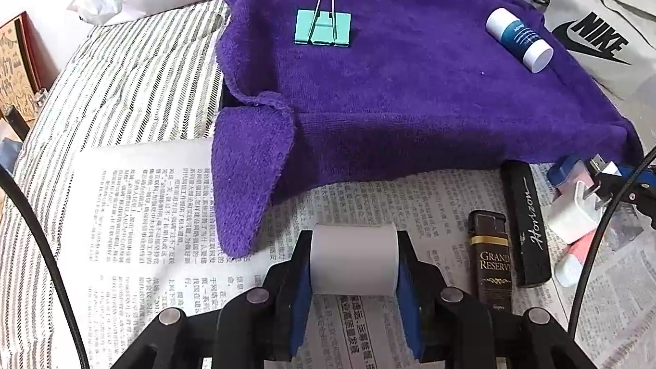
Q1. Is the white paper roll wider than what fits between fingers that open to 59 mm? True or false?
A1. false

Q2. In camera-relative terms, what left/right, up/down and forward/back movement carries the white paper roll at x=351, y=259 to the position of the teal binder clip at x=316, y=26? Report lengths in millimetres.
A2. left: 27 / up: 137 / forward: 104

